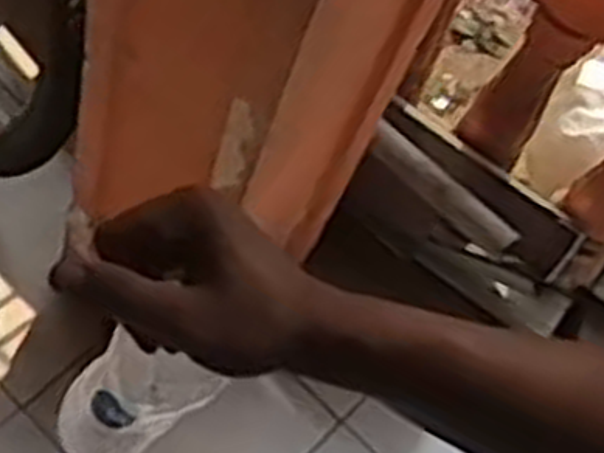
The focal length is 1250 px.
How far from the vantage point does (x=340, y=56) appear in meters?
1.474

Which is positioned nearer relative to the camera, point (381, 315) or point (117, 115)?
point (381, 315)

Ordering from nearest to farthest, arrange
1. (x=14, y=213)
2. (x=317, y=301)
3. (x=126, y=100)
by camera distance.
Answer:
(x=317, y=301) < (x=126, y=100) < (x=14, y=213)

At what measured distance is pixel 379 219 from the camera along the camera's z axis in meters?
1.778

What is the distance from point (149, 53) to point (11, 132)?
0.441m

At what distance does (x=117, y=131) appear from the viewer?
140.1 cm

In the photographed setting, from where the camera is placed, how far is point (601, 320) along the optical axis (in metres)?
1.844

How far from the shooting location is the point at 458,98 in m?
2.194

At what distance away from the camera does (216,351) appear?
603 mm

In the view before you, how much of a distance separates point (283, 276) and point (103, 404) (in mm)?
161

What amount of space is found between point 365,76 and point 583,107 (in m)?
0.475

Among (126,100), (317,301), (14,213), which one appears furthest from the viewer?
(14,213)

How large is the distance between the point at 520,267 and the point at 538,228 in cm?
7.2

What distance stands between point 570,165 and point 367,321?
4.346ft

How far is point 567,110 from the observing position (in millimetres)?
1858

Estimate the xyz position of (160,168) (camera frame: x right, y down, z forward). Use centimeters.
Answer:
(-16.2, -6.7, 142.7)

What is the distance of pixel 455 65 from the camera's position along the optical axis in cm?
223.3

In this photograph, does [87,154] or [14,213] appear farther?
[14,213]

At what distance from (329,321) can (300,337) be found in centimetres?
1.6

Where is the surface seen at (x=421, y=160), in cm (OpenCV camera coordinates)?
(15.6, -8.8, 166.1)

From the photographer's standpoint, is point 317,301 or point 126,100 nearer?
point 317,301

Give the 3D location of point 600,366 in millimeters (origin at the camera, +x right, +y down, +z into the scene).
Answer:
(138, 65, 605)

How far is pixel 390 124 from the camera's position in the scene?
66.53 inches
